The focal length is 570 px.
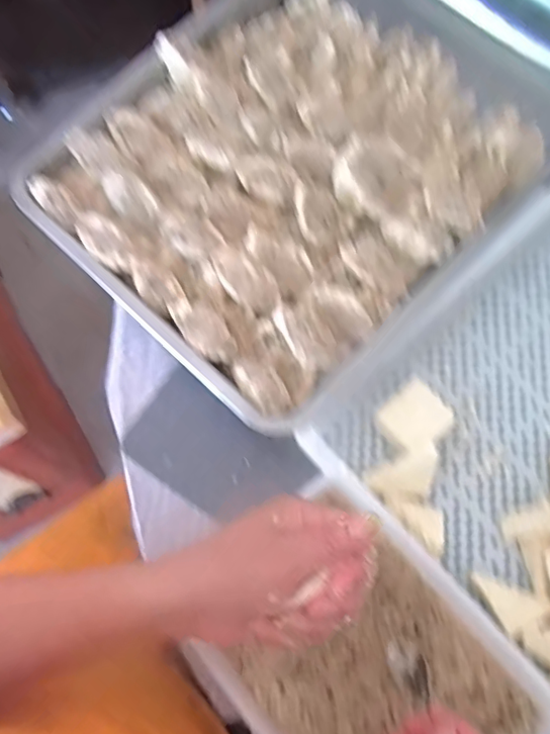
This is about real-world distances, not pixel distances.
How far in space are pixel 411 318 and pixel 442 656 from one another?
24.7 centimetres

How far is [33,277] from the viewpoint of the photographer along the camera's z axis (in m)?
1.263

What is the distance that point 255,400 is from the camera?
0.436 m

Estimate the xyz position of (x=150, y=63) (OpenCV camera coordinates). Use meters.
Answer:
(-0.115, -0.275, 0.540)

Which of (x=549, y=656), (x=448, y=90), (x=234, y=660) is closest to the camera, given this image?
(x=234, y=660)

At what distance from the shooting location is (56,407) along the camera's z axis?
113.9 cm

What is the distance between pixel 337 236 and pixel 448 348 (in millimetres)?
133

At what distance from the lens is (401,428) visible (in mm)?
447

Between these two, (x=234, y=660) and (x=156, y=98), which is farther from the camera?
(x=156, y=98)

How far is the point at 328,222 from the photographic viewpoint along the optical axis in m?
0.477

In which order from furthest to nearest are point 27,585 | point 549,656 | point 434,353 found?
point 434,353, point 549,656, point 27,585

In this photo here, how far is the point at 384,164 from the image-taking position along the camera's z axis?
49.2 cm

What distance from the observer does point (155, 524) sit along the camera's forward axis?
451mm

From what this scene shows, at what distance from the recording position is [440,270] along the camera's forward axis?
47.4 centimetres

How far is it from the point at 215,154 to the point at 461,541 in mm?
381

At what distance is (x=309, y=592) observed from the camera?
0.291 metres

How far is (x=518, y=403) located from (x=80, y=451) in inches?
35.60

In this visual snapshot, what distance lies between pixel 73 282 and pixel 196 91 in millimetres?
810

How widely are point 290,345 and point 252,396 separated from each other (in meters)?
0.052

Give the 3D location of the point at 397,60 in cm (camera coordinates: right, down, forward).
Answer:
(11.3, -28.2, 55.8)

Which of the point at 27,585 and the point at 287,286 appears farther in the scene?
the point at 287,286

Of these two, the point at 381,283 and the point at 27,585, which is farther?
the point at 381,283

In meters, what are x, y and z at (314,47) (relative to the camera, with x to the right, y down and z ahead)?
(0.036, -0.297, 0.560)
